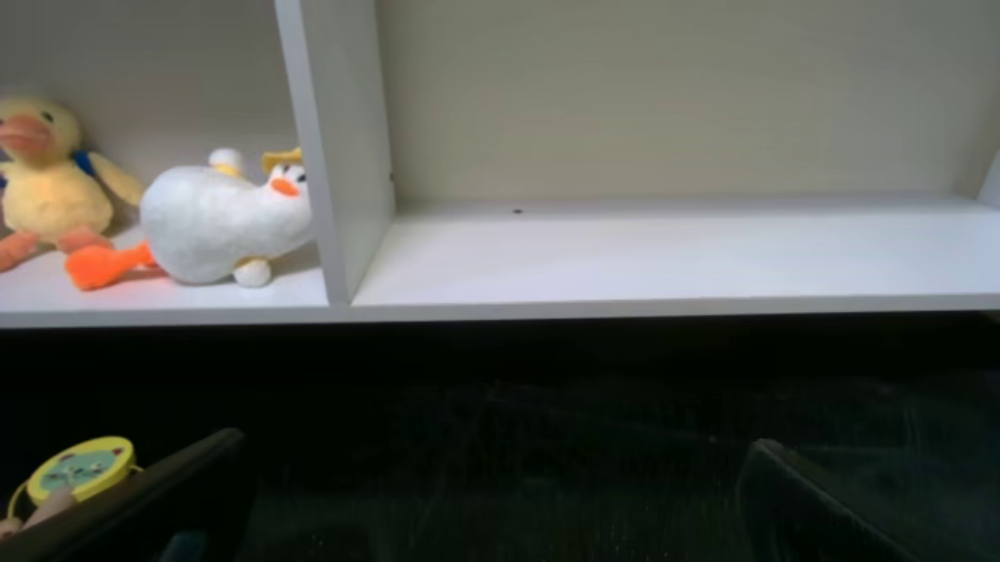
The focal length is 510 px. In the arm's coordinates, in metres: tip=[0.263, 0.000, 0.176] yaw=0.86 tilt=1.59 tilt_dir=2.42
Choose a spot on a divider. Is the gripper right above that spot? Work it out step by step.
Divider: pixel (338, 149)
Where the gripper would land: below the picture
Error right in the picture ≈ -0.096 m
Error up in the picture ≈ 0.228 m
Picture right, in the arm's axes = (cos(yaw), sin(yaw)) = (cos(0.86), sin(0.86)) = (0.652, 0.758)
Picture up, in the arm's axes = (-sin(yaw), cos(yaw)) = (-0.758, 0.652)
Move = error right × picture right + error up × picture up = -0.096 × (0.652, 0.758) + 0.228 × (-0.758, 0.652) = (-0.235, 0.076) m
Target = tip + move = (0.263, 0.000) + (-0.235, 0.076) = (0.028, 0.076) m
Length of the move = √((-0.235)² + 0.076²) = 0.247 m
Lined up (within 0.02 m)? 0.247 ≥ 0.02, so no
